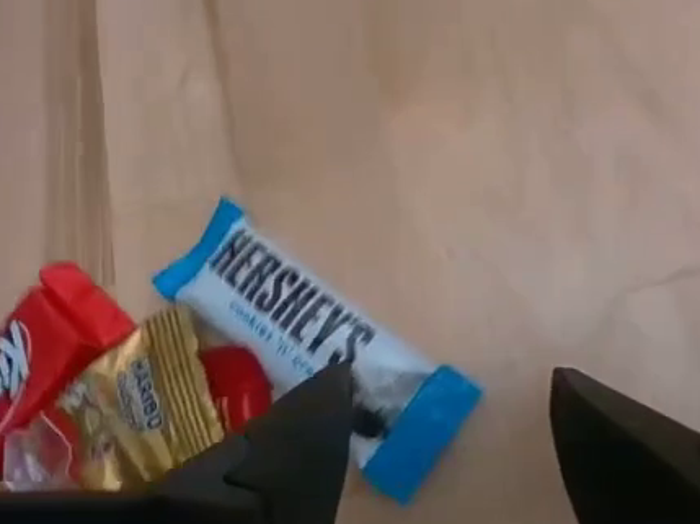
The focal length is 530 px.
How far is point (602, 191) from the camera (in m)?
0.13
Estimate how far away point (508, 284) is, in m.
0.13
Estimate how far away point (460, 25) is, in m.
0.15
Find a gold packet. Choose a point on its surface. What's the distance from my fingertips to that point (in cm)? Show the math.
Where the fingertips would meet: at (461, 385), depth ≈ 10.9 cm
Gold packet: at (134, 420), depth ≈ 13.1 cm
Ahead = object depth - fingertip depth = 13.1 - 10.9 = 2.2 cm
Right of the fingertips ≈ -7.9 cm
Down from the fingertips ≈ 1.3 cm
Distance = √(ahead² + right² + down²) = √(2.2² + (-7.9)² + 1.3²) = 8.3 cm
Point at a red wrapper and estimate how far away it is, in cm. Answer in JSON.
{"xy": [66, 324], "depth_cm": 15.3}
